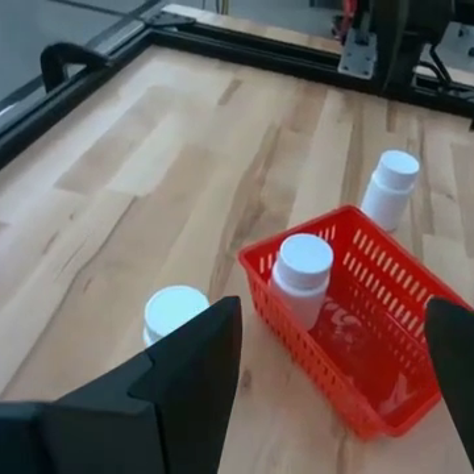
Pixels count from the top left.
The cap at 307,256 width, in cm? 3.3 cm
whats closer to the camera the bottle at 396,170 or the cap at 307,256 the cap
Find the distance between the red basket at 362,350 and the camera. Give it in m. 0.318 m
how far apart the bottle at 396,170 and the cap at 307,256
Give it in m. 0.141 m
